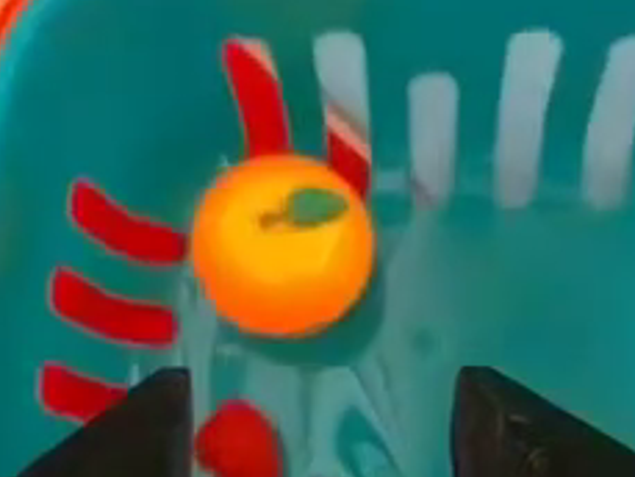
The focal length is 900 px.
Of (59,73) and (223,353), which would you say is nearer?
(59,73)

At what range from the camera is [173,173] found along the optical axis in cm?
28.4

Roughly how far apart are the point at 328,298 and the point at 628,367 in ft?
0.301

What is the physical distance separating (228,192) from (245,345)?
0.057 metres

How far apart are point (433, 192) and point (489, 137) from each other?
0.025 m

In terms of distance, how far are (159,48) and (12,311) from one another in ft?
0.267

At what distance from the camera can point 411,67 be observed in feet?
0.845

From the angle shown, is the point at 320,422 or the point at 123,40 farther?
the point at 320,422

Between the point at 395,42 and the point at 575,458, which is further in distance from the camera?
the point at 395,42

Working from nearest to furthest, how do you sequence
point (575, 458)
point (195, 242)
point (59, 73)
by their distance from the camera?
point (575, 458), point (59, 73), point (195, 242)

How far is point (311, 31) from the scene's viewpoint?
24.4 cm

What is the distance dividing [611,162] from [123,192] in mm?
148

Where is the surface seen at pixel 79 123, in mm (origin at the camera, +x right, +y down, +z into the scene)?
(-66, -32, 243)

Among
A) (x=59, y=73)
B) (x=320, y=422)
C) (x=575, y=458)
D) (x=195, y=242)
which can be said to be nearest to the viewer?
(x=575, y=458)

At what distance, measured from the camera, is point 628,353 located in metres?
0.269

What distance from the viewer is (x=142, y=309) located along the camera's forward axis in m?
0.281

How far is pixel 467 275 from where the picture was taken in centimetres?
28.2

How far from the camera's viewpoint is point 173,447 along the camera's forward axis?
8.3cm

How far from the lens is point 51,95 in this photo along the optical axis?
0.231 m

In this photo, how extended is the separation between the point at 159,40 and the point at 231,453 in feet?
0.402

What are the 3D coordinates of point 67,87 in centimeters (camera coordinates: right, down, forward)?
(-6.7, -4.0, 23.5)

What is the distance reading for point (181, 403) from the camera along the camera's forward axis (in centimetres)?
9.1

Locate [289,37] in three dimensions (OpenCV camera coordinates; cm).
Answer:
(-0.8, -5.5, 24.6)
